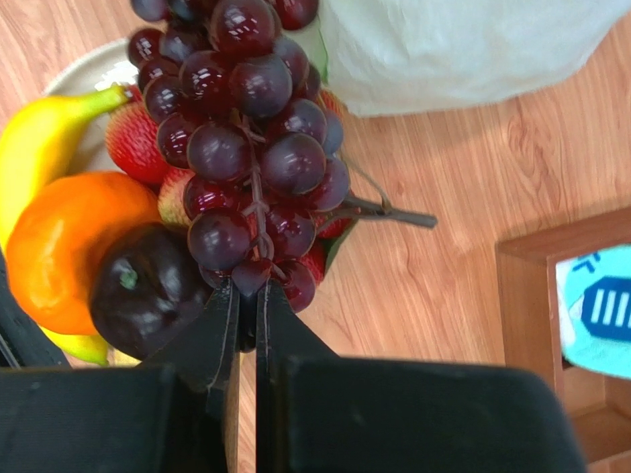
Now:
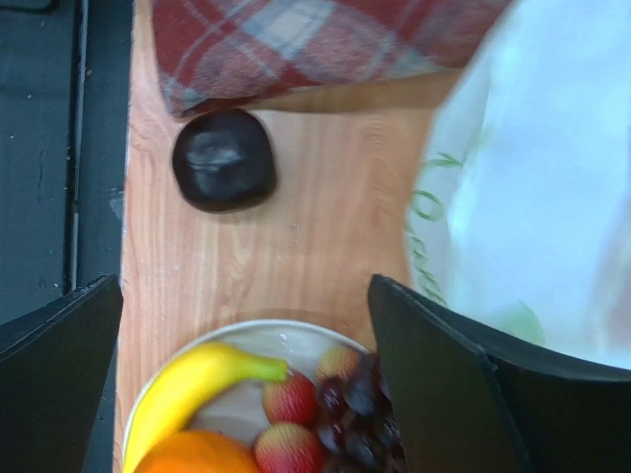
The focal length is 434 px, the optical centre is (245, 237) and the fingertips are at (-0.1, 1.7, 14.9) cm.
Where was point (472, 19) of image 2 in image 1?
out of view
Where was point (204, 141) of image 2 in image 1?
out of view
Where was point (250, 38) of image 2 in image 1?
out of view
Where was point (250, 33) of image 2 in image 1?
out of view
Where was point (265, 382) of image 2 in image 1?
[109, 111]
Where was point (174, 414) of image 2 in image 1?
[35, 174]
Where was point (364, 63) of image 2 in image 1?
out of view
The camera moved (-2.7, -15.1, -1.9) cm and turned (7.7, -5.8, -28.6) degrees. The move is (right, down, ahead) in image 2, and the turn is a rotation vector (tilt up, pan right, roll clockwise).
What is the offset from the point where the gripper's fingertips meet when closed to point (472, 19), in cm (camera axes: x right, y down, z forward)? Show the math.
Match in image 1: out of view, so can't triangulate
Estimated depth ~ 21.6 cm
Right of the camera ~ 11.4 cm
Down from the camera ~ -11.0 cm
From the fingertips = (right, down, depth) - fingertips = (11.4, -11.0, 21.6) - (-0.1, 1.7, 14.9) = (11.5, -12.7, 6.7) cm
Between the fingers? no
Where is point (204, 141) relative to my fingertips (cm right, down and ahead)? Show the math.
Match in image 1: out of view, so can't triangulate
Estimated depth ~ 26.2 cm
Right of the camera = (x - centre x) * depth / focal length = (204 - 245) * 26.2 / 434 = -2.5 cm
Down from the camera = (y - centre y) * depth / focal length = (141 - 237) * 26.2 / 434 = -5.8 cm
From the fingertips = (right, down, depth) - fingertips = (-2.5, -5.8, 26.2) - (-0.1, 1.7, 14.9) = (-2.4, -7.5, 11.3) cm
Between the fingers? no
